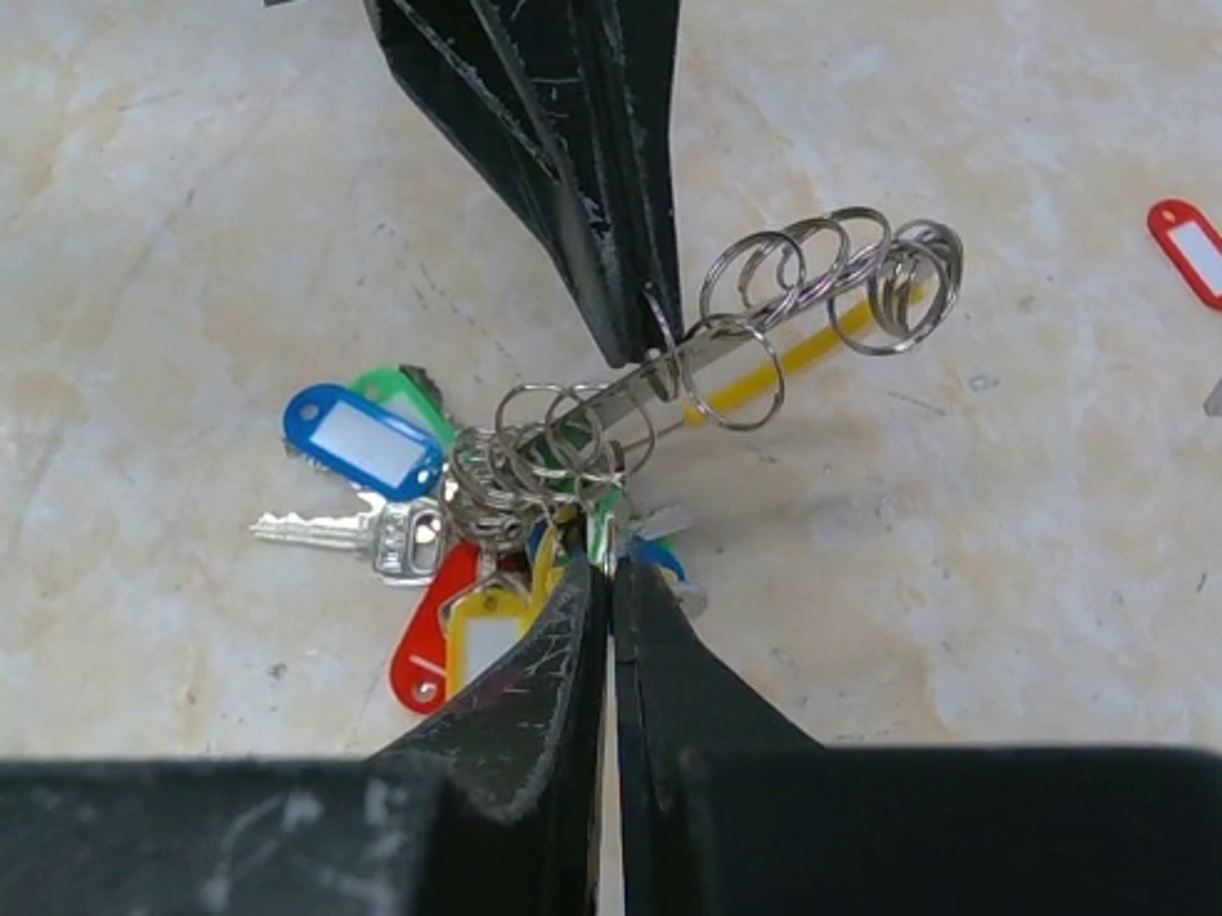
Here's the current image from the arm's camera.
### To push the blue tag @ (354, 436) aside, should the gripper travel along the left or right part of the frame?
Left

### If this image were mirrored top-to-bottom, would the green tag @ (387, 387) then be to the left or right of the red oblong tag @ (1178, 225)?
Left

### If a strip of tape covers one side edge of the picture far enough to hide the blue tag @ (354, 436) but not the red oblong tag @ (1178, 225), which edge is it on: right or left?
Left

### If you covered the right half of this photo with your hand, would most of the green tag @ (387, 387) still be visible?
Yes

